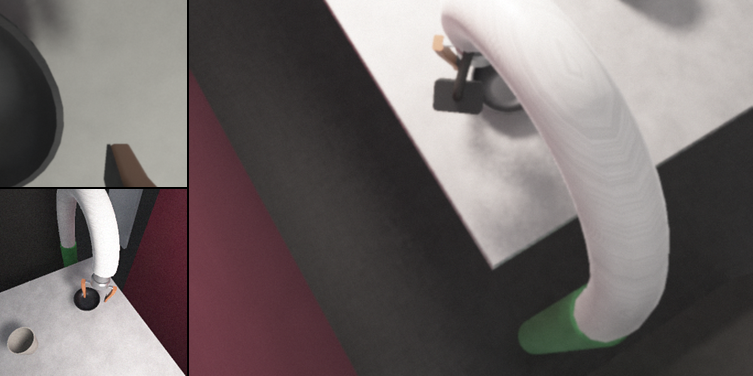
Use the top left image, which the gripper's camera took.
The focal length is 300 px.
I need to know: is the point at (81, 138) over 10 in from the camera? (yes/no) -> no
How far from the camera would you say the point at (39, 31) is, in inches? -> 5.4 in
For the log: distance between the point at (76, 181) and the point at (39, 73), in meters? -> 0.091 m
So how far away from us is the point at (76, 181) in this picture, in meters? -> 0.192 m
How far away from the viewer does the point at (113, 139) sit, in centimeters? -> 17.4 cm
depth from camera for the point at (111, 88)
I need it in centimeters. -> 15.6 cm
